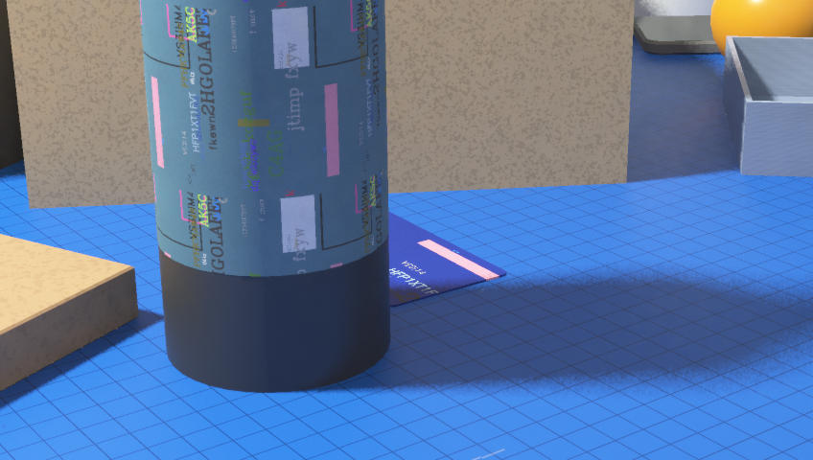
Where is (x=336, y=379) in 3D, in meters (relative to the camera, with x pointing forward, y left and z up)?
(0.468, 0.022, -0.048)

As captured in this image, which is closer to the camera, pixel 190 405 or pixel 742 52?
pixel 190 405

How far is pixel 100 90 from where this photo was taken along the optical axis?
610 mm

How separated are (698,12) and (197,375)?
0.579m

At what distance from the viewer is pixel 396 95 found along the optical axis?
2.044ft

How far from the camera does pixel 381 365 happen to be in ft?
1.574

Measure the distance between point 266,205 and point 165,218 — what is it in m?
0.039

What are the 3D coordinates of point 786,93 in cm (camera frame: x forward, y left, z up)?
(76.3, -19.9, 7.1)

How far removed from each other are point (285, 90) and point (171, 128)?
0.131 feet

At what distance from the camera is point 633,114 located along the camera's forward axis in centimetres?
74.7

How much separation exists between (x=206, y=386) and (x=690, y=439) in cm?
15.3

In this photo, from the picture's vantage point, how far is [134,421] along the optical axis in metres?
0.446

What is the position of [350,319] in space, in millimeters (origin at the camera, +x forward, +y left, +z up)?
(465, 18, -29)

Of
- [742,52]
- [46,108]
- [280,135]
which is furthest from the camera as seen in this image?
[742,52]

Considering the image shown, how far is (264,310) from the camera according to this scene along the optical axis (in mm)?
452

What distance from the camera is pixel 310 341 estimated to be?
0.459 meters

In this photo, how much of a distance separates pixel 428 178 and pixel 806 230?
0.161m

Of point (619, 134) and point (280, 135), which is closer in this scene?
point (280, 135)

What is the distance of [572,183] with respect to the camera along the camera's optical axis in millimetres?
645

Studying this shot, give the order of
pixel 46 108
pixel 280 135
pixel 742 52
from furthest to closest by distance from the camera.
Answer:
pixel 742 52, pixel 46 108, pixel 280 135

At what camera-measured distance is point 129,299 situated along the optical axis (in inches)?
20.13

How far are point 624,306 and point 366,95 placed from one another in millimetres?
136

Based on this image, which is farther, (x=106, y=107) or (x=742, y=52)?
(x=742, y=52)
